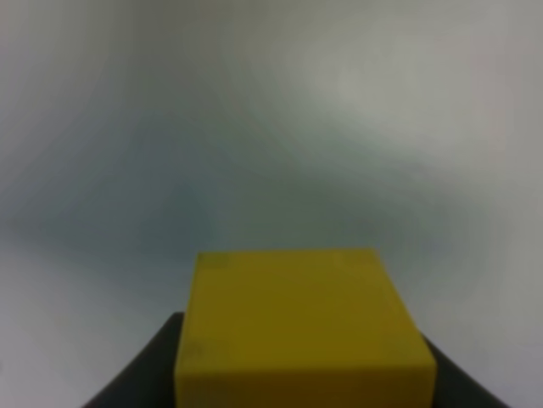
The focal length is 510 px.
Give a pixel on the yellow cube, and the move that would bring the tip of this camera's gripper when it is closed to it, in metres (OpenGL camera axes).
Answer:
(302, 328), offset (0.001, 0.008, 0.030)

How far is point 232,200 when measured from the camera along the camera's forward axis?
0.585 feet

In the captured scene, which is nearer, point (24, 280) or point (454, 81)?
point (454, 81)

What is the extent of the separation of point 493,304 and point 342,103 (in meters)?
0.093

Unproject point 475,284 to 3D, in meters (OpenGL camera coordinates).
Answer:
(0.072, -0.028, -0.188)

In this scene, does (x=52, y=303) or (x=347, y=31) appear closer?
(x=347, y=31)

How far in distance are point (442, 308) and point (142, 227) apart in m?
0.113

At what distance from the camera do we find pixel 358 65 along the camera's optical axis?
0.540 ft

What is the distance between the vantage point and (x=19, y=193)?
0.178m

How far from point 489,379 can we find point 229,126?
13.9 centimetres

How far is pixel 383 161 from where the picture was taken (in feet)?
0.571

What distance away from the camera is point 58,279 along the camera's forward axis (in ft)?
0.617

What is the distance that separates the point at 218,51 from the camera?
163 mm

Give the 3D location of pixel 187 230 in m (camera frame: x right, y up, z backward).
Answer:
(-0.032, -0.008, -0.183)

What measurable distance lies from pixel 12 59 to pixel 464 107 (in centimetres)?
14.5

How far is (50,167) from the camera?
175 mm

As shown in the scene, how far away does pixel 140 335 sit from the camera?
195 mm
